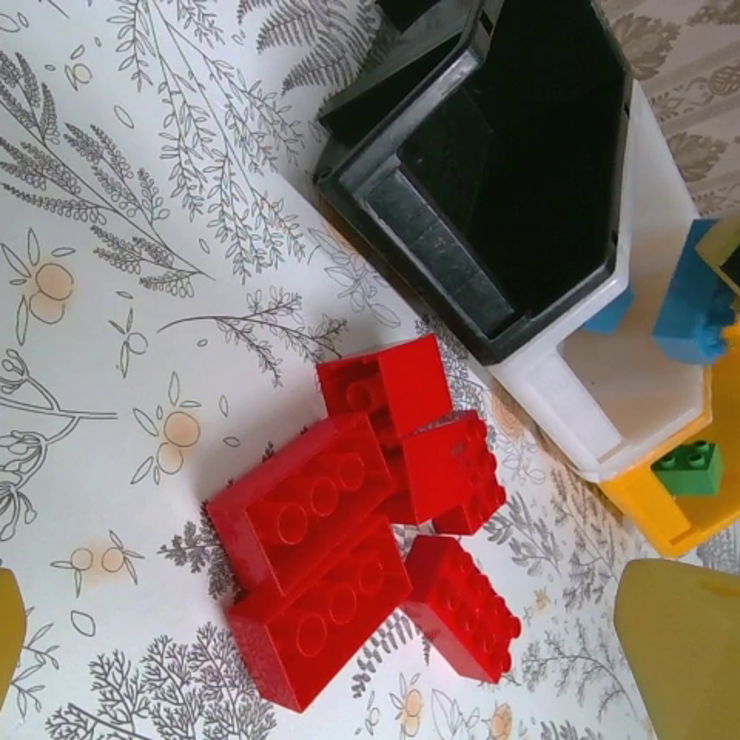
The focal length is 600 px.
Along the approach axis only, how far from the fingertips to the black container near (472, 161)? Roughly is fine. Use a full sentence.
Moving straight along its axis, the tool tip reaches the level of the black container near (472, 161) after 29 cm.
Looking at the image, is the green brick situated on the gripper's left or right? Use a full sentence.
The green brick lies to the gripper's right.
Is the blue lego near (694, 316) on the gripper's right or left side? Use a full sentence.
The blue lego near (694, 316) is positioned to the gripper's right.
Give the two-axis move, ignoring depth, that centers the gripper on the black container near (472, 161). Roughly is fine. Use a full sentence.
The gripper is lined up with the black container near (472, 161) once it moves 9 cm right and 3 cm up.
Along the direction of approach, how far does the blue lego near (694, 316) lie ahead of the tips? Roughly is fine. Use a full sentence.
The gripper's remaining advance to be level with the blue lego near (694, 316) is 17 cm.
Moving forward 10 cm along where it's aimed, does the hand stay short of the green brick? (yes/no)
Yes
